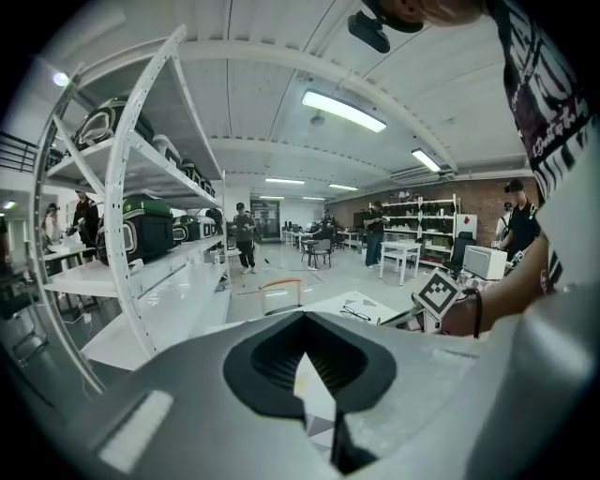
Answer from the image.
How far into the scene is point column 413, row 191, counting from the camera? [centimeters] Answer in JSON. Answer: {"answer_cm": 362.1}
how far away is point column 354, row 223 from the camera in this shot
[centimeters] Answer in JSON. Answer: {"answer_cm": 484.1}
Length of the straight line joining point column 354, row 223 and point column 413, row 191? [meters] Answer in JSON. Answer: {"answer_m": 2.234}
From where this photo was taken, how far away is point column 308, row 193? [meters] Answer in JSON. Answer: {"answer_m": 4.891}
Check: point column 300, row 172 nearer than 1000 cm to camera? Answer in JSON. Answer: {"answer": true}
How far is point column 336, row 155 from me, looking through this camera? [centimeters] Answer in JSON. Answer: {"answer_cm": 311.0}
